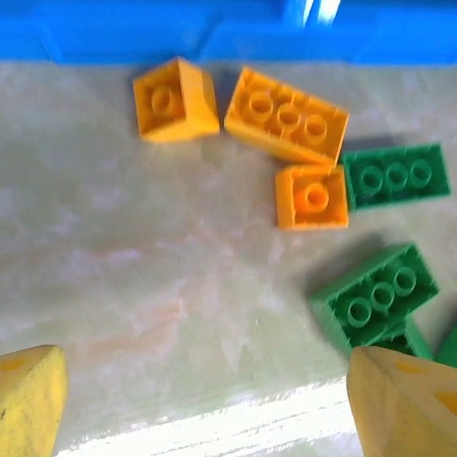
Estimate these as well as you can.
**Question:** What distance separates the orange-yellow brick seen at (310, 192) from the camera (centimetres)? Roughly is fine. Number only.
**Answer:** 21

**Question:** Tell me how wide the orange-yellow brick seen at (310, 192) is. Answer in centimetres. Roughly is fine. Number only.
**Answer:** 4

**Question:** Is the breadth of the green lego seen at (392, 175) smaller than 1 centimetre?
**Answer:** no

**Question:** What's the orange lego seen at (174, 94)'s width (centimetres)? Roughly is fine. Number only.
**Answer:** 4

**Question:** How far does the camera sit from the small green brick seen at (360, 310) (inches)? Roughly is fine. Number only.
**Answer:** 8

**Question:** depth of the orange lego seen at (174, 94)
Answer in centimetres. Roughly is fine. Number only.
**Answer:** 20

